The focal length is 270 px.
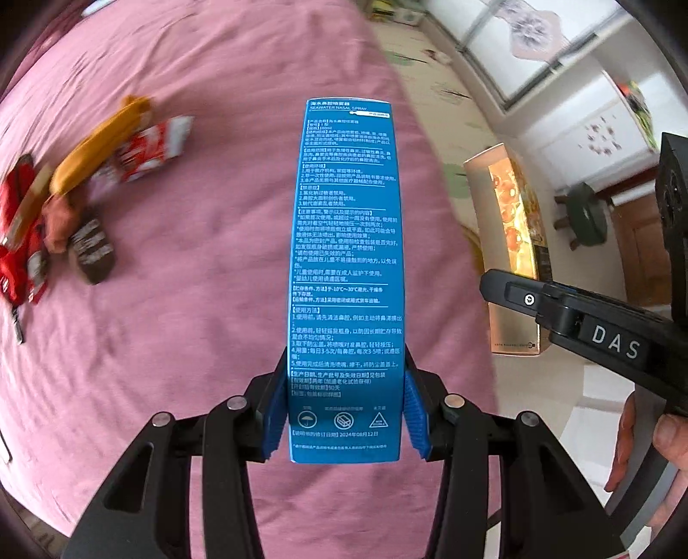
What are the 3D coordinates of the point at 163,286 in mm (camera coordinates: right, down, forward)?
(-149, -1, 180)

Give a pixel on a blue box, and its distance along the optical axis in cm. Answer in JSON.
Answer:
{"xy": [346, 275], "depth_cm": 10.9}

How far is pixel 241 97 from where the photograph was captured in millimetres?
214

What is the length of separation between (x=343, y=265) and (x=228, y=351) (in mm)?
131

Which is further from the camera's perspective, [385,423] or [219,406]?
[385,423]

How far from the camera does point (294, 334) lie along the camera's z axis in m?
0.10

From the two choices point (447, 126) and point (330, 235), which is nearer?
point (330, 235)

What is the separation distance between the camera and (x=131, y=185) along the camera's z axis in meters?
0.18

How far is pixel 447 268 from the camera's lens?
245mm

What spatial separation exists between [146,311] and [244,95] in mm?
237

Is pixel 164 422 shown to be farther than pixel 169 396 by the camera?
No

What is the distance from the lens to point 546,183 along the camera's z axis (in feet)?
3.52

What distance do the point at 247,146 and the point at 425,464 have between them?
345 millimetres

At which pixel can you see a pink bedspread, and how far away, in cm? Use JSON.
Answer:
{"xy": [194, 344], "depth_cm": 18.0}

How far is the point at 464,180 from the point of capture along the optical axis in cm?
89.7

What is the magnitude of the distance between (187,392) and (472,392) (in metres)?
0.26

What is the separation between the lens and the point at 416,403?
0.08 meters

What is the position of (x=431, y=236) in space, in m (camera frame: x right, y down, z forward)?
(0.084, -0.050, 0.245)

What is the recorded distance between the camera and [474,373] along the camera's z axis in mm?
231
